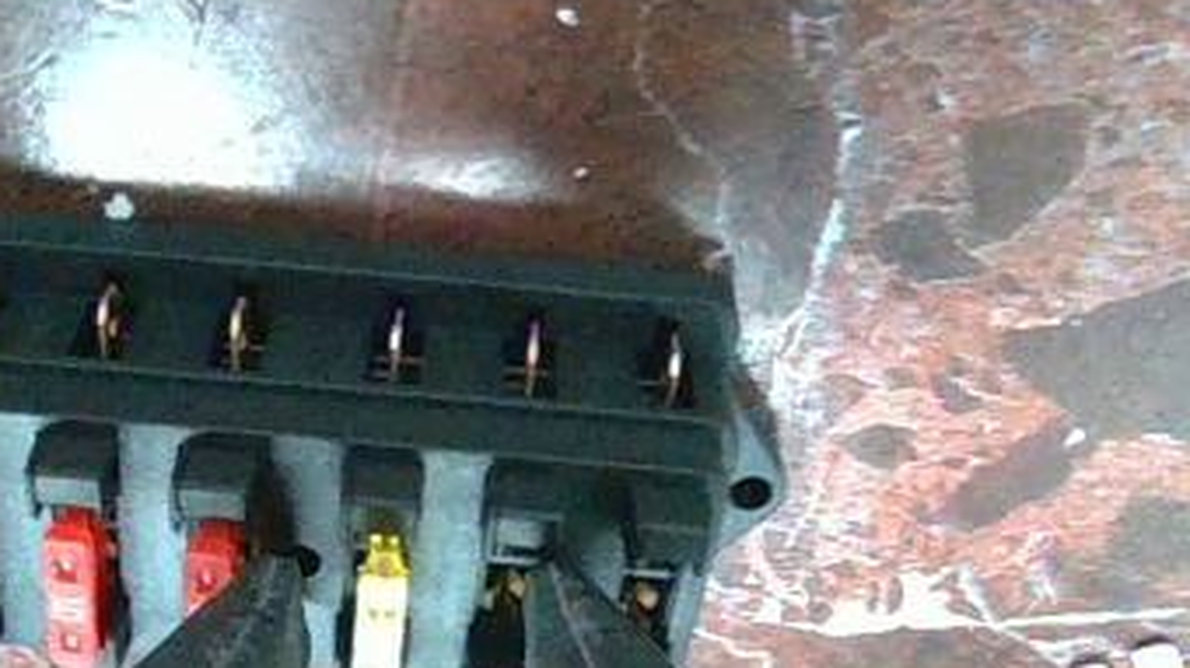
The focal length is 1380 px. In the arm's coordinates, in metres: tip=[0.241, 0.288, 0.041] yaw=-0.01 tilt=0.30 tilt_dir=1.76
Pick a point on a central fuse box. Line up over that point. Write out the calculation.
Central fuse box: at (348, 358)
Where the gripper would land: (370, 586)
Error right in the image ≈ -0.003 m
Error up in the image ≈ 0.021 m
Image right, in the arm's axes = (cos(yaw), sin(yaw)) = (cos(-0.01), sin(-0.01)) = (1.000, -0.010)
Image up, in the arm's axes = (-sin(yaw), cos(yaw)) = (0.010, 1.000)
Move = error right * image right + error up * image up = -0.003 * (1.000, -0.010) + 0.021 * (0.010, 1.000) = (-0.003, 0.021) m
Goal = tip + move = (0.241, 0.288) + (-0.003, 0.021) = (0.238, 0.309) m
Length of the move = sqrt((-0.003)^2 + 0.021^2) = 0.021 m
Lined up to begin with (within 0.02 m)? 0.021 >= 0.02, so no
